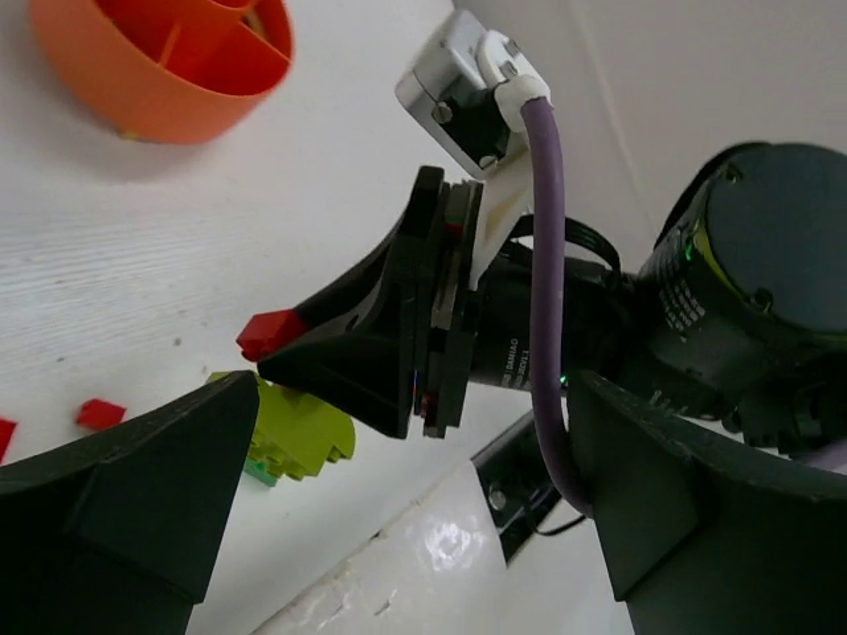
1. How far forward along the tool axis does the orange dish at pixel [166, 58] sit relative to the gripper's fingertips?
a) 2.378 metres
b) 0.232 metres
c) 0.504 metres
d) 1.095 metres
b)
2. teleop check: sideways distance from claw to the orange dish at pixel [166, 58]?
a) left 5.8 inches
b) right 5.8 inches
a)
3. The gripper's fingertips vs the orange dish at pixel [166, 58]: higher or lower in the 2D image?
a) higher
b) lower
b)
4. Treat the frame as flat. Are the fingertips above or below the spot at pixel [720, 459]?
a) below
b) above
b)
